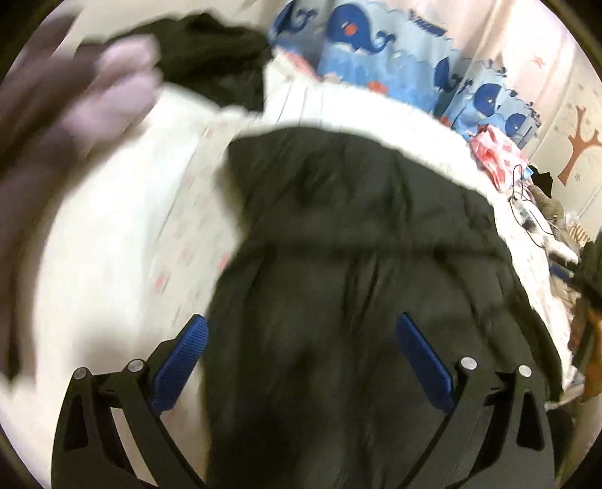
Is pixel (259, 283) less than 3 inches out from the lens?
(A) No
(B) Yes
(A)
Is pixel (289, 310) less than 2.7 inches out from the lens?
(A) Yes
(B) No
(B)
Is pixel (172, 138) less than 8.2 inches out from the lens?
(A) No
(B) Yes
(A)
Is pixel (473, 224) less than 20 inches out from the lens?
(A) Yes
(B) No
(A)
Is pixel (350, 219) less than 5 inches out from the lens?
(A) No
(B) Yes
(A)
